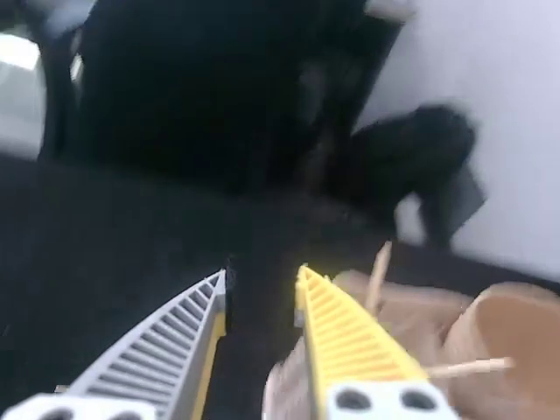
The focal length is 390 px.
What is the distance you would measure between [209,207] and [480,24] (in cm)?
94.4

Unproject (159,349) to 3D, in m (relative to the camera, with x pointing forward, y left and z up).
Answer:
(0.088, 0.027, -0.031)

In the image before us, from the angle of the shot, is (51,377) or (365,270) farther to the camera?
(365,270)

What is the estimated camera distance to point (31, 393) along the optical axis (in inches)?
11.60

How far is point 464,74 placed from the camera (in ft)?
3.532

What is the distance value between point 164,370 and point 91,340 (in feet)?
0.958

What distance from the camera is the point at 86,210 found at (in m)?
0.424

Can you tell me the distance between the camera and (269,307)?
15.59 inches

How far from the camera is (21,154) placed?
1.498 feet

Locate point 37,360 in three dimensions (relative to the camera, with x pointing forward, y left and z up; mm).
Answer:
(312, 192, -117)

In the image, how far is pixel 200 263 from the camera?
1.350ft

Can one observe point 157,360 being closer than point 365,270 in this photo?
Yes

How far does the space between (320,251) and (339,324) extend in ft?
1.203

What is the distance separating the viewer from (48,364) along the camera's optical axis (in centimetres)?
31.1

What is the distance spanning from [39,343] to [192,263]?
14.6cm

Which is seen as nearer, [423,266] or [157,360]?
[157,360]

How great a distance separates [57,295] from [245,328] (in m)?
0.170

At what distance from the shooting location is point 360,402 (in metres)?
0.073

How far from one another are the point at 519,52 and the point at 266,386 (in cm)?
100.9

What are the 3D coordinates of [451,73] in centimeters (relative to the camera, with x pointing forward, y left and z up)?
(110.1, -47.3, 38.3)

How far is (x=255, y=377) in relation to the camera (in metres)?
0.345

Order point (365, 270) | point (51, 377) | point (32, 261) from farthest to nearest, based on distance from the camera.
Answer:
point (365, 270), point (32, 261), point (51, 377)

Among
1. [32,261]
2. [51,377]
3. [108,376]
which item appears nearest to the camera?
[108,376]
